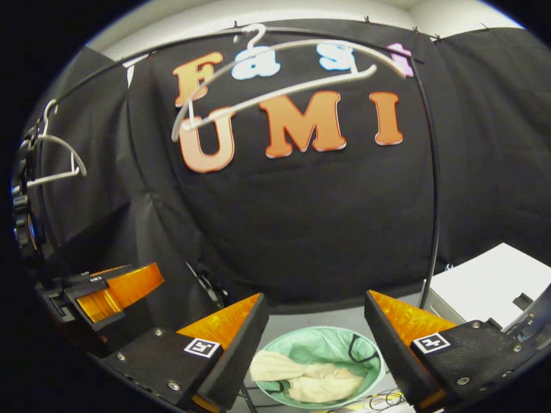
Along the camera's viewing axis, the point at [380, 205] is 91.7 cm out.
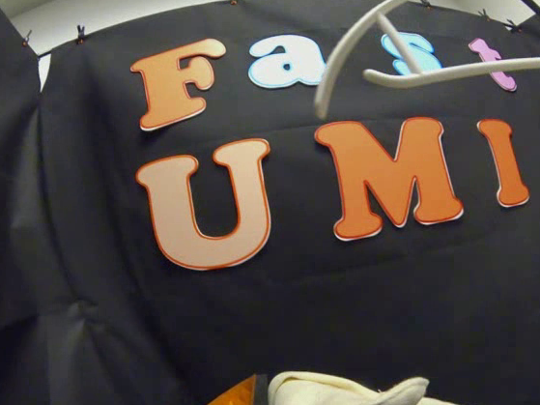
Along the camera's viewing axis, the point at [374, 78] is 15.0 cm out.
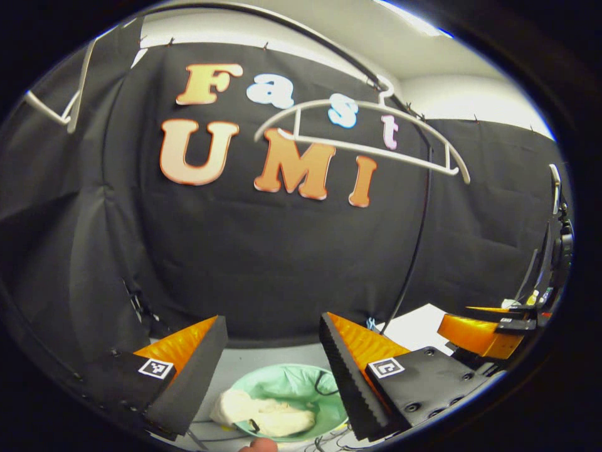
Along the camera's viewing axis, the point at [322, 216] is 91.7 cm out.
